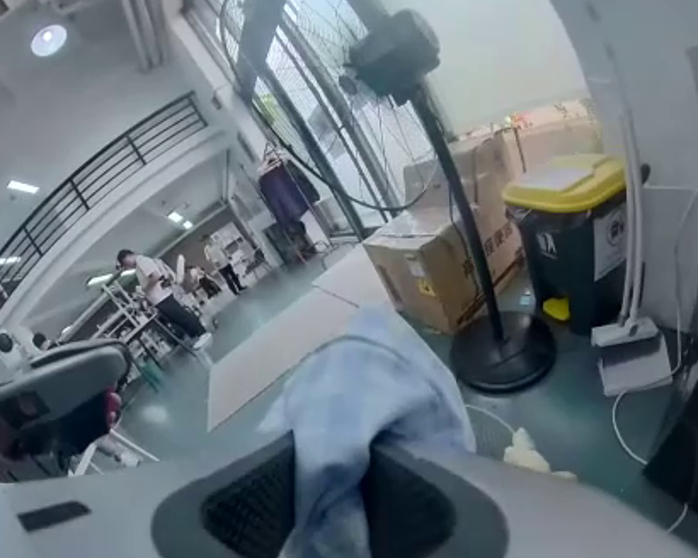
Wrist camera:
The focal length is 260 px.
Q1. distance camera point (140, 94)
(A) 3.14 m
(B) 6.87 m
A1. (A)

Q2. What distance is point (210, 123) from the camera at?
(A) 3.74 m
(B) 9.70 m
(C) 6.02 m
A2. (A)

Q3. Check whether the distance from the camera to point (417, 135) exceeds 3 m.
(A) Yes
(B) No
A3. (B)

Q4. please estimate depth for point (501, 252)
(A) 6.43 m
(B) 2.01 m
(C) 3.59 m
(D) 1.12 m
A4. (D)

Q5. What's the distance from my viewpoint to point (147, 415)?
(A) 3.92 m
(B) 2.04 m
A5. (B)

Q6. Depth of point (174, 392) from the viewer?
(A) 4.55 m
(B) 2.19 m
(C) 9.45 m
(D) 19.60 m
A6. (B)

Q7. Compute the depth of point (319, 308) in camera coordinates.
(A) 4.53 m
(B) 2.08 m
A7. (B)

